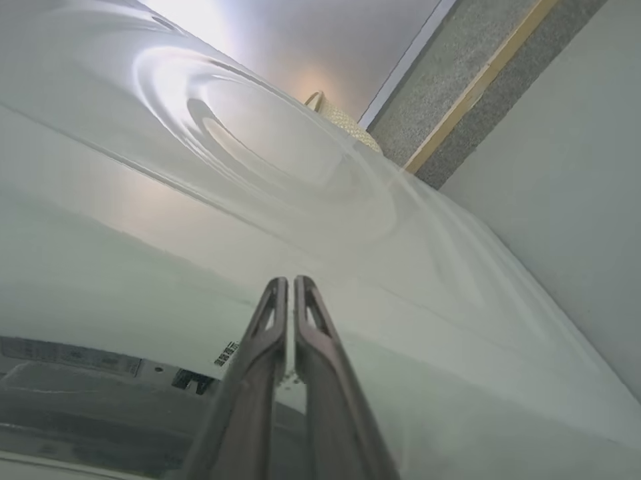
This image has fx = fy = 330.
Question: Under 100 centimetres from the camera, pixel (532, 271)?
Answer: yes

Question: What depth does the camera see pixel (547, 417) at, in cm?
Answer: approx. 23.2 centimetres

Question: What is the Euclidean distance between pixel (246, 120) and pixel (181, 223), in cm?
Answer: approx. 18.0 centimetres

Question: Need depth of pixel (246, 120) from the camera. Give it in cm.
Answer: approx. 29.2 centimetres

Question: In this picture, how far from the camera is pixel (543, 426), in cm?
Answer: approx. 23.5 centimetres

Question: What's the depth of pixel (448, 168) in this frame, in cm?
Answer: approx. 80.1 centimetres

